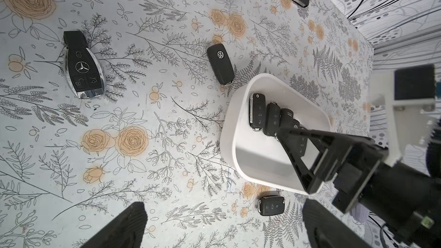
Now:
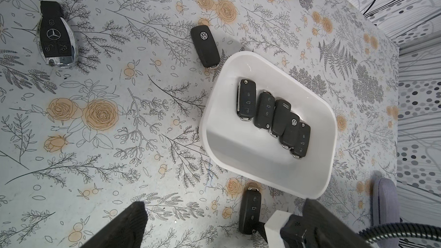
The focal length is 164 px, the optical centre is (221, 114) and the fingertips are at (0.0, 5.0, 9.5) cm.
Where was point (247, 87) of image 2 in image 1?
[259, 100]
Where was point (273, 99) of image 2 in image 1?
[279, 109]
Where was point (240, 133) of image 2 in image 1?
[253, 142]
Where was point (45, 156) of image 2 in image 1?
[86, 188]
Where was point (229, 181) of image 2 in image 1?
[245, 185]
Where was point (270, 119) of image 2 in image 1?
[277, 128]
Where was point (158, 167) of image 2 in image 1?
[187, 182]
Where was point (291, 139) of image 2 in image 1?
[293, 142]
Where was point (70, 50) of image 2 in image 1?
[100, 82]
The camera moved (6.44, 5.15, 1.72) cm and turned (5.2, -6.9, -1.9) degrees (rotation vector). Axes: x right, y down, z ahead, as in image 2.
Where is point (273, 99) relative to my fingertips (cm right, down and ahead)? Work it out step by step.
In image 1: (279, 109)
Lens distortion: small
Without the rotation = (279, 109) rotated by (-5.2, 6.9, 1.9) degrees = (302, 126)
Shift in x = 302 − 273 = 29 px
Pixels from centre = 302 − 221 = 81 px
Depth = (focal length × move right − pixels from centre × move ahead) ÷ shift = (164 × 6.44 − 81 × 1.72) ÷ 29 = (1056.16 − 139.32) ÷ 29 = 916.84 ÷ 29 = 31.6 cm
Right of the camera ≈ 10.0 cm
Down from the camera ≈ -2.7 cm
Offset = (right, down, depth) − fingertips = (10.0, -2.7, 31.6) − (0.0, 5.0, 9.5) = (10.0, -7.7, 22.1) cm
Between the fingers? no
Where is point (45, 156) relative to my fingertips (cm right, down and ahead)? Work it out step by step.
In image 1: (86, 188)
Lens distortion: small
Without the rotation = (86, 188) rotated by (-5.2, 6.9, 1.9) degrees = (109, 195)
Shift in x = 109 − 45 = 64 px
Pixels from centre = 109 − 221 = -112 px
Depth = (focal length × move right − pixels from centre × move ahead) ÷ shift = (164 × 6.44 − (-112) × 1.72) ÷ 64 = (1056.16 − (-192.64)) ÷ 64 = 1248.8 ÷ 64 = 19.5 cm
Right of the camera ≈ -21.0 cm
Down from the camera ≈ 4.7 cm
Offset = (right, down, depth) − fingertips = (-21.0, 4.7, 19.5) − (0.0, 5.0, 9.5) = (-21.0, -0.3, 10.0) cm
Between the fingers? no
